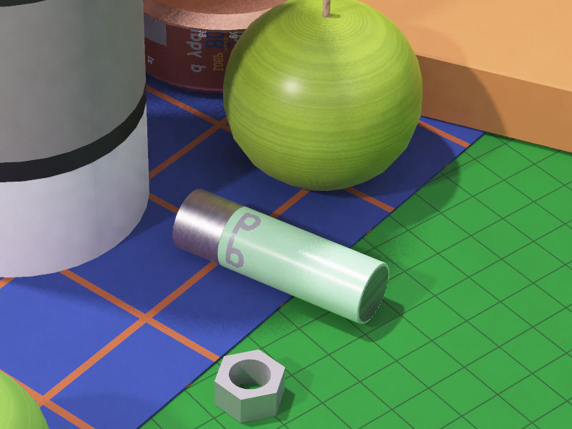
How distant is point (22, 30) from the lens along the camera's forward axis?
0.537 metres

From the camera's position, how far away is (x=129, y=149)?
59.5cm

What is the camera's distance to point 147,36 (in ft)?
2.193

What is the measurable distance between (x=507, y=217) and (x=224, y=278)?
10.2 cm

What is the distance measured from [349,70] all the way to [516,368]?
0.110 meters

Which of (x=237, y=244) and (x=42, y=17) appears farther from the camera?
(x=237, y=244)

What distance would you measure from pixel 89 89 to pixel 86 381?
90 millimetres

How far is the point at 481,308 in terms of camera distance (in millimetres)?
592

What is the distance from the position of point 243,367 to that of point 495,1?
197mm

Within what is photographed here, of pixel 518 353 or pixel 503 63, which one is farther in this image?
pixel 503 63

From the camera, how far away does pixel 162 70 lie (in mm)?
674

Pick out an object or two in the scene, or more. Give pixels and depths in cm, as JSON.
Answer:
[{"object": "nut", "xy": [249, 372], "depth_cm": 56.1}]

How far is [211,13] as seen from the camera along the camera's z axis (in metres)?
0.656

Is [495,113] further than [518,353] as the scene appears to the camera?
Yes

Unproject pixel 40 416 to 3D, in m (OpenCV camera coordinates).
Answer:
(-0.066, 0.054, 0.492)

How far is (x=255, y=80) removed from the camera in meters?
0.601

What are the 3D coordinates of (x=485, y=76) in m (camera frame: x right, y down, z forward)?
(0.071, -0.049, 0.648)

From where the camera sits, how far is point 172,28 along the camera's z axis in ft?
2.162
